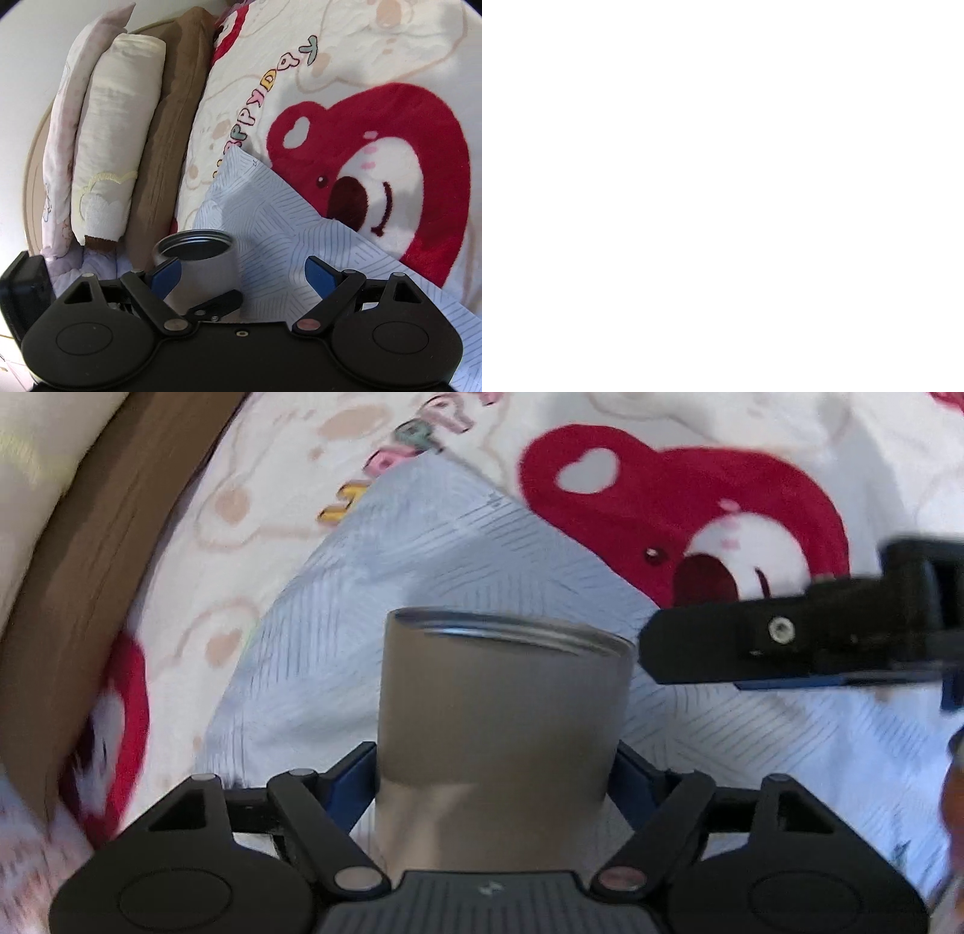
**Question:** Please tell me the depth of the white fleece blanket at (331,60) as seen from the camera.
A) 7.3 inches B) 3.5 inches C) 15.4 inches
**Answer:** A) 7.3 inches

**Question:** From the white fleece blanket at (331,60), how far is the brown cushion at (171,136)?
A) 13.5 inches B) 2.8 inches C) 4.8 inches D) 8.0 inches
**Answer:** A) 13.5 inches

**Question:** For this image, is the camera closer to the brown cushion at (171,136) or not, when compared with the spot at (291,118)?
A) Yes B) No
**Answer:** B) No

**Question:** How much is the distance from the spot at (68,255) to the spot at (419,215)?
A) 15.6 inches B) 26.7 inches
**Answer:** B) 26.7 inches

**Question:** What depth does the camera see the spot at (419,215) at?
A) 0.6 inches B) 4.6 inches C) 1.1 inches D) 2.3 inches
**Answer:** B) 4.6 inches

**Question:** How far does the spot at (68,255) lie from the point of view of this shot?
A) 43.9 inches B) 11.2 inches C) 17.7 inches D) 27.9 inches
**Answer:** C) 17.7 inches

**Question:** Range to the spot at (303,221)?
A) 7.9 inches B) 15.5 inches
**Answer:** A) 7.9 inches

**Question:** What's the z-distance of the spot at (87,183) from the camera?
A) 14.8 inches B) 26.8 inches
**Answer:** A) 14.8 inches

